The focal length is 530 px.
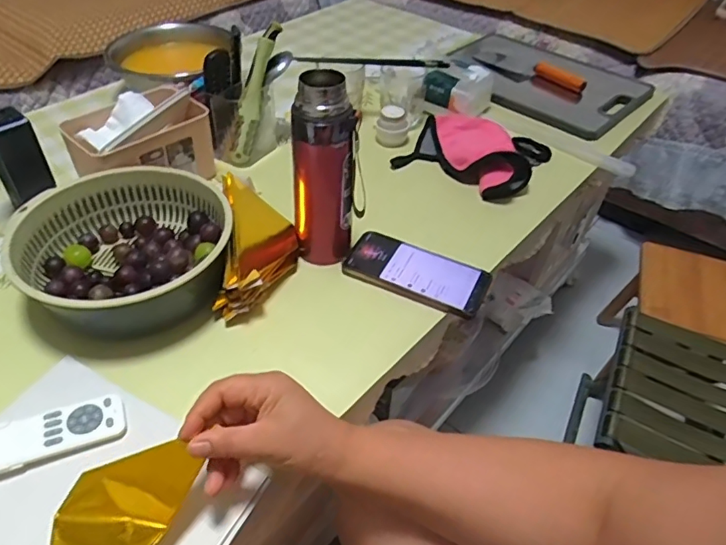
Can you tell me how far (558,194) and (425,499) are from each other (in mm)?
529

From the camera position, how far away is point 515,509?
379 millimetres

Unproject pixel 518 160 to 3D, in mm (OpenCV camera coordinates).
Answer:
(213, -154, 737)

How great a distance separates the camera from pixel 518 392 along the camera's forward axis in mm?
1272

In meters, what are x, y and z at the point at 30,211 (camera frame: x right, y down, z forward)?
(-0.364, -0.067, 0.568)

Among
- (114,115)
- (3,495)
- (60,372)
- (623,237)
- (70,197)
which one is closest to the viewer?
(3,495)

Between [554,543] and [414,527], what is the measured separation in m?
0.103

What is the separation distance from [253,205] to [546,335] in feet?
2.783

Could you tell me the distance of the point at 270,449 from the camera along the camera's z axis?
0.389 meters

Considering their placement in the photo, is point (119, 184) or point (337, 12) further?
point (337, 12)

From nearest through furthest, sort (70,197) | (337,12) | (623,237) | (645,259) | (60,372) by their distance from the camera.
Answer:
(60,372) → (70,197) → (645,259) → (337,12) → (623,237)

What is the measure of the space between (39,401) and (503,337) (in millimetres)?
782

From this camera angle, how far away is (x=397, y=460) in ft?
1.326

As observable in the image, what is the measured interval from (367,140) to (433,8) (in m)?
0.924

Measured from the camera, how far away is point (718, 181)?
1263 mm

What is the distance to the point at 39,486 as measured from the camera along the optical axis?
0.419m

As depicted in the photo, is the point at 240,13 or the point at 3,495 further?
the point at 240,13

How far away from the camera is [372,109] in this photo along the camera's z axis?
87.8cm

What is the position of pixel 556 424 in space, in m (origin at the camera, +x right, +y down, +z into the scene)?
(0.462, 0.364, 1.291)

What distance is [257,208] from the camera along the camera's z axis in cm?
63.5

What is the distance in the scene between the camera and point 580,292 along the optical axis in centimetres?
129.2

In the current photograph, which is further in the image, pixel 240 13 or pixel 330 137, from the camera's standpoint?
pixel 240 13

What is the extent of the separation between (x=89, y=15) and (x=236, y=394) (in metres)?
1.464
